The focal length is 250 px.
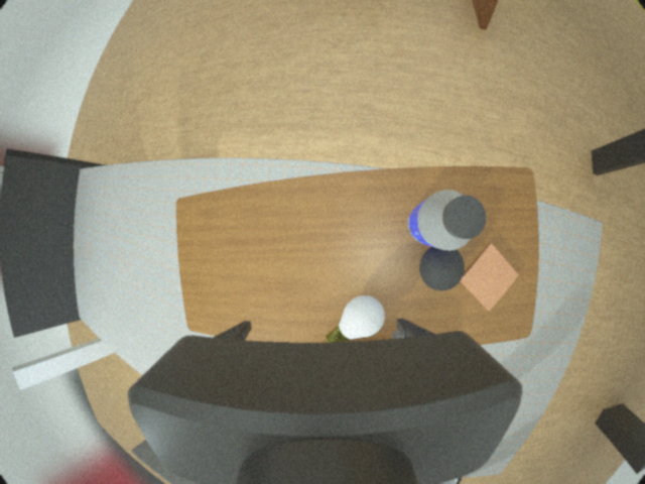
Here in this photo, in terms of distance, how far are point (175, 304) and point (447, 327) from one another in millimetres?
474

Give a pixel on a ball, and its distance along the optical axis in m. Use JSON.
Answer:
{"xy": [441, 268], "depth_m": 0.247}

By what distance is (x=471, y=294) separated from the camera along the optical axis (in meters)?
0.288

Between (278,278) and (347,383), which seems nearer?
(347,383)

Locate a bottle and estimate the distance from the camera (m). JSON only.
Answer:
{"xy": [456, 220], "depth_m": 0.148}

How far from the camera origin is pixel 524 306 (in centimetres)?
26.6

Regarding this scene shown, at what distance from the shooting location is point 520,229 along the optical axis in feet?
0.872

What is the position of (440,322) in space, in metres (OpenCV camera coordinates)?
(0.162, 0.110, 0.300)

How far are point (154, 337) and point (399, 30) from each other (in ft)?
6.039

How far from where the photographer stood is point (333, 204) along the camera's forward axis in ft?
1.082

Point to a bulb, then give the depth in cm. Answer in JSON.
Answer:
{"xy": [358, 320], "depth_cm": 27.6}

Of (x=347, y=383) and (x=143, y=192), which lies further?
(x=143, y=192)

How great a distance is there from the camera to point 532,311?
0.262 meters

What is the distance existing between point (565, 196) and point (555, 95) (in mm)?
661

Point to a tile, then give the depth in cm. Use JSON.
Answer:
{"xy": [489, 276], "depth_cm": 27.2}

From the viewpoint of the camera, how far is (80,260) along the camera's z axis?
54.4 cm

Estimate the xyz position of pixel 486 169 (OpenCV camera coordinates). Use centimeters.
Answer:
(22.3, -9.8, 27.5)

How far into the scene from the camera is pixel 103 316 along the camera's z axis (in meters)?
0.511

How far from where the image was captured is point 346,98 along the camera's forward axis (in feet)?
3.862

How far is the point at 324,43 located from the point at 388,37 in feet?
1.309

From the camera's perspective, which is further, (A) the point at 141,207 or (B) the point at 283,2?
(B) the point at 283,2
